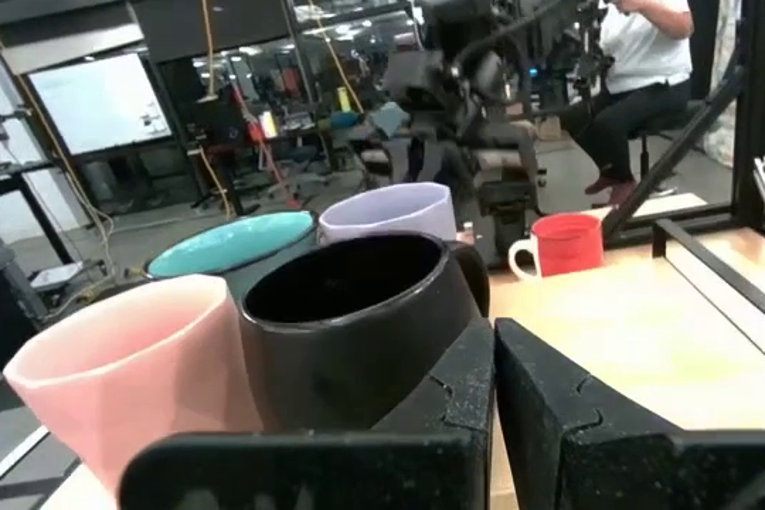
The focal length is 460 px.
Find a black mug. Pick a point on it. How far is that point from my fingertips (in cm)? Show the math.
Where the fingertips would meet: pixel (491, 338), depth ≈ 11.0 cm
Black mug: pixel (353, 326), depth ≈ 15.0 cm
Ahead = object depth - fingertip depth = 15.0 - 11.0 = 4.0 cm
Right of the fingertips ≈ -4.2 cm
Down from the fingertips ≈ 0.3 cm
Distance = √(ahead² + right² + down²) = √(4.0² + (-4.2)² + 0.3²) = 5.8 cm
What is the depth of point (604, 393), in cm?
6.8
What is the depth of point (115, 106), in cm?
458.6
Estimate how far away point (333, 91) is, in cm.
450.8
